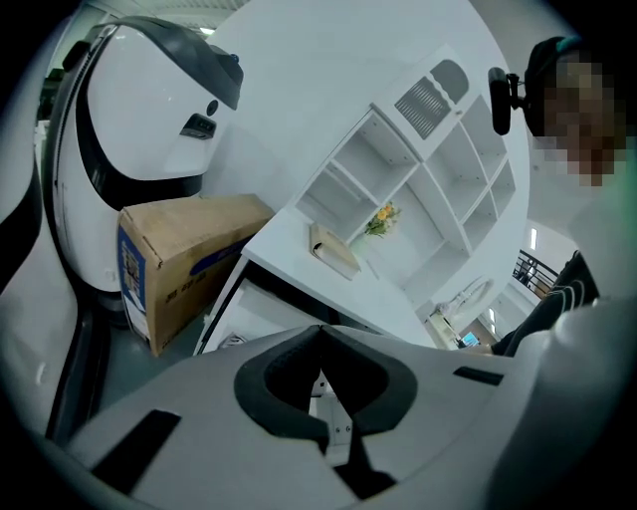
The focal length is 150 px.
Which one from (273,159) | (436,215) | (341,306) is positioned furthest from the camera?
(436,215)

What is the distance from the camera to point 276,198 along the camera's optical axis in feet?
2.577

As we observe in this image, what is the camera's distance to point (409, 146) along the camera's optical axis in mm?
478

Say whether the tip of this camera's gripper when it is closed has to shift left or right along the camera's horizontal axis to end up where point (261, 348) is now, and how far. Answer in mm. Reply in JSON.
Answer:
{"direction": "left", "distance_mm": 39}

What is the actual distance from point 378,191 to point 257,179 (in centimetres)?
63.8

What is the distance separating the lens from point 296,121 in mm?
618

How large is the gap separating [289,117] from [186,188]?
0.604 m

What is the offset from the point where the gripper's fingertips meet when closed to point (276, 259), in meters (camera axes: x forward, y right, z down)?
(0.166, -0.090, -0.044)

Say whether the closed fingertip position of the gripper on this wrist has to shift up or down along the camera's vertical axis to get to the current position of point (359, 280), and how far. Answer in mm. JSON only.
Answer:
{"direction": "down", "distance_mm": 43}

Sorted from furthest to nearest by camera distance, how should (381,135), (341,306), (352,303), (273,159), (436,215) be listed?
(436,215) > (273,159) > (381,135) > (352,303) > (341,306)

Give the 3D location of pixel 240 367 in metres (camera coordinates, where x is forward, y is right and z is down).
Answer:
(0.053, -0.035, 0.050)

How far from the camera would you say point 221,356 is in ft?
0.194

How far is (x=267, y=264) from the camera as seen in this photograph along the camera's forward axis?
253mm

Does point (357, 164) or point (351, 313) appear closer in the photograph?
point (351, 313)

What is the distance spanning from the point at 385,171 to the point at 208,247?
86.7 centimetres

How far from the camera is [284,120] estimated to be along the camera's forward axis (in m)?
0.612

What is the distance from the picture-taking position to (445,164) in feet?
2.341

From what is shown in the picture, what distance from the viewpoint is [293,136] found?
0.655 meters

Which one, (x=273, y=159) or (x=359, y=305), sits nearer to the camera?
(x=359, y=305)

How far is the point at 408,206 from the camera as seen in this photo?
844 millimetres

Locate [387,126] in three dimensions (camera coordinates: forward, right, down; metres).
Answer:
(0.444, 0.260, -0.494)

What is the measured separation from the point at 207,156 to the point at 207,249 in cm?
47.1

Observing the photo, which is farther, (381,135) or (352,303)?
(381,135)

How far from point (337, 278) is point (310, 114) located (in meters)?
0.817

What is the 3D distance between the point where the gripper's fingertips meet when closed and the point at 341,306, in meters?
0.211

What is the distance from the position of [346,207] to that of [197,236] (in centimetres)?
72.9

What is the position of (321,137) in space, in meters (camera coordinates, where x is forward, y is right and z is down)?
(0.662, 0.011, -0.601)
